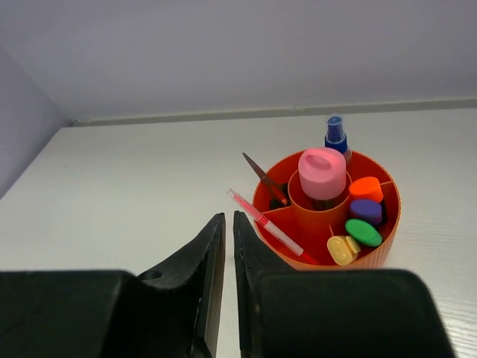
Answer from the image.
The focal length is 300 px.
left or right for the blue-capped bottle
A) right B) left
A
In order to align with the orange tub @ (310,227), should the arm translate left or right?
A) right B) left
A
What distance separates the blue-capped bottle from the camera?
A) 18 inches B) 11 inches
B
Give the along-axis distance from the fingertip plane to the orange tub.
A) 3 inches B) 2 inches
A
